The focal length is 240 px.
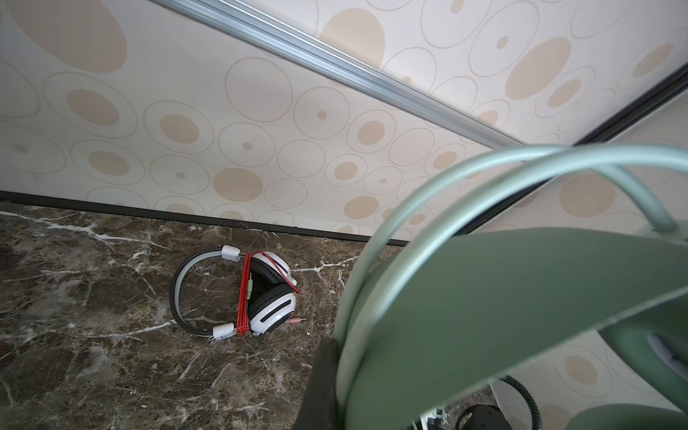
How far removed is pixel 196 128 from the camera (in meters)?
0.424

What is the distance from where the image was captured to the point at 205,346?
44.3 centimetres

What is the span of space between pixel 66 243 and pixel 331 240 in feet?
1.779

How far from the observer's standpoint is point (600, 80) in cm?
47.8

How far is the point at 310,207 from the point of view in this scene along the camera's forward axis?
658 millimetres

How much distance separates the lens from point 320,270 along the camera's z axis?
64.0 cm

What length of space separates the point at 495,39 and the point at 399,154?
244 millimetres

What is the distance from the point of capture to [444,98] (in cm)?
45.6

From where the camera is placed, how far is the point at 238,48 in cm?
34.1

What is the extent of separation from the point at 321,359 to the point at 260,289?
1.432 ft

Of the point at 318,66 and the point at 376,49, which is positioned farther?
the point at 376,49

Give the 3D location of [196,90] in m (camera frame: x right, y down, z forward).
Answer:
(-0.225, -0.181, 0.375)

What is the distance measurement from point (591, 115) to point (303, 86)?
65.6 cm

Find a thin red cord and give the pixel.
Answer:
(244,294)

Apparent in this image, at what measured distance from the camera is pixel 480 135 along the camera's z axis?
0.501m

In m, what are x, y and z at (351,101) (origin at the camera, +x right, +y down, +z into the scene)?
(0.019, -0.191, 0.434)

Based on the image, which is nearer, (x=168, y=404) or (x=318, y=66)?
(x=318, y=66)

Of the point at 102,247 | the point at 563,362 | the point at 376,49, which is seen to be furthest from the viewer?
the point at 563,362
